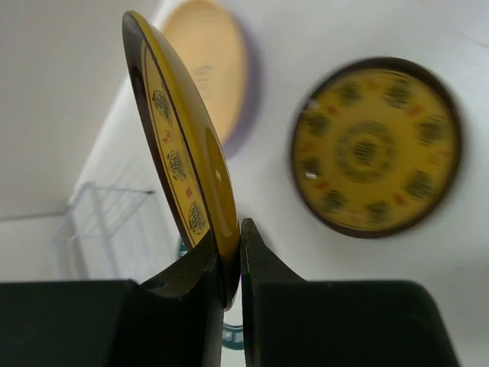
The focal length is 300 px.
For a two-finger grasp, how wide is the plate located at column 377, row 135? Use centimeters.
14.1 cm wide.

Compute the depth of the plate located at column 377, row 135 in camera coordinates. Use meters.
It's 0.257 m away.

